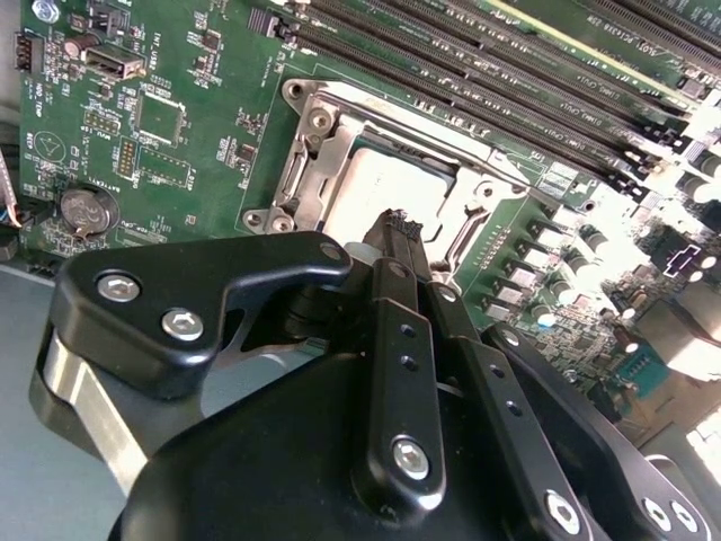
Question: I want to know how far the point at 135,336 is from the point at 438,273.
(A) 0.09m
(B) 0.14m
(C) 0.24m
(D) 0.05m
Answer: (B) 0.14m

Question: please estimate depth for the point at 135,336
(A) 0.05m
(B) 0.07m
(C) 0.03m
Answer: (B) 0.07m

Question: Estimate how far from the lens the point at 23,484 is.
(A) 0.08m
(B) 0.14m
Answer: (B) 0.14m

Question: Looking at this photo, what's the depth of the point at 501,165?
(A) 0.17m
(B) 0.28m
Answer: (A) 0.17m

